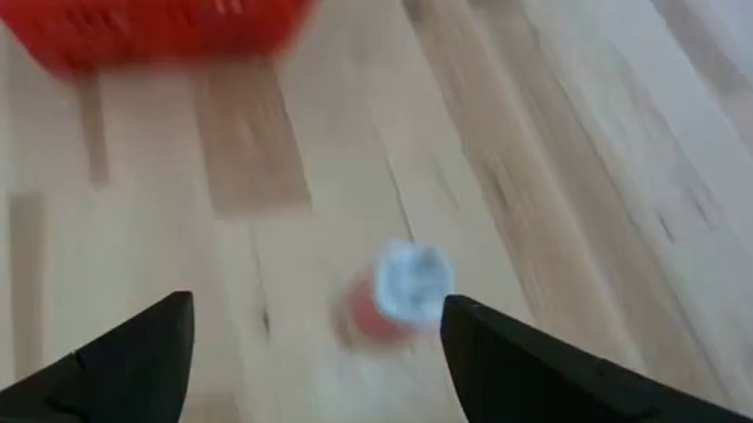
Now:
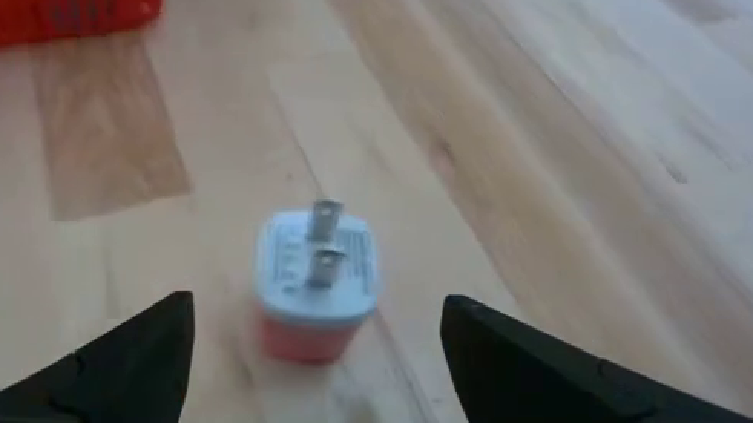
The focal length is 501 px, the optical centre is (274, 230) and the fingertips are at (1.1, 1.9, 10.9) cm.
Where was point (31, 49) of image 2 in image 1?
[189, 69]
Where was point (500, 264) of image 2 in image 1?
[527, 288]
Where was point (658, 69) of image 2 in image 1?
[676, 136]
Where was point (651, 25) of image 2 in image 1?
[679, 92]
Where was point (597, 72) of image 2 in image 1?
[626, 134]
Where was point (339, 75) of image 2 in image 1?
[425, 115]
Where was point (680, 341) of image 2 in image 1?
[639, 358]
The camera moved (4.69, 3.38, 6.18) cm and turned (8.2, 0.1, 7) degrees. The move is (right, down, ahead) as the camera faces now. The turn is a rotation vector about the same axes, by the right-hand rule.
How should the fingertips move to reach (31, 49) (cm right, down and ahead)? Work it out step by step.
Same point in image 1: (189, 69)
Lens distortion: small
With the camera's turn undone = (189, 69) rotated by (-8.2, -0.1, -7) degrees = (177, 156)
Parallax in x = 177 − 31 = 146 px
Pixels from centre = 177 − 274 = -97 px
Depth = (focal length × move right − pixels from centre × move ahead) ÷ parallax = (501 × 4.69 − (-97) × 6.18) ÷ 146 = (2349.69 − (-599.46)) ÷ 146 = 2949.15 ÷ 146 = 20.2 cm
Right of the camera = (x − centre x) × depth ÷ focal length = (31 − 274) × 20.2 ÷ 501 = -9.8 cm
Down from the camera = (y − centre y) × depth ÷ focal length = (49 − 230) × 20.2 ÷ 501 = -7.3 cm
Offset = (right, down, depth) − fingertips = (-9.8, -7.3, 20.2) − (1.1, 1.9, 10.9) = (-10.9, -9.2, 9.3) cm
If I closed now, would that point be between the fingertips? no
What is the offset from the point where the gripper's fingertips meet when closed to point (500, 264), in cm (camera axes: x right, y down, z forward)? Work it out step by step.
Same point in image 1: (527, 288)
Lens distortion: small
With the camera's turn undone = (527, 288) rotated by (-8.2, -0.1, -7) degrees = (541, 330)
Parallax in y = 330 − 264 = 66 px
Pixels from centre = 330 − 230 = 100 px
Depth = (focal length × move down − pixels from centre × move ahead) ÷ parallax = (501 × 3.38 − 100 × 6.18) ÷ 66 = (1693.38 − 618) ÷ 66 = 1075.38 ÷ 66 = 16.3 cm
Right of the camera = (x − centre x) × depth ÷ focal length = (500 − 274) × 16.3 ÷ 501 = 7.4 cm
Down from the camera = (y − centre y) × depth ÷ focal length = (264 − 230) × 16.3 ÷ 501 = 1.1 cm
Offset = (right, down, depth) − fingertips = (7.4, 1.1, 16.3) − (1.1, 1.9, 10.9) = (6.3, -0.8, 5.4) cm
If I closed now, would that point be between the fingertips? no
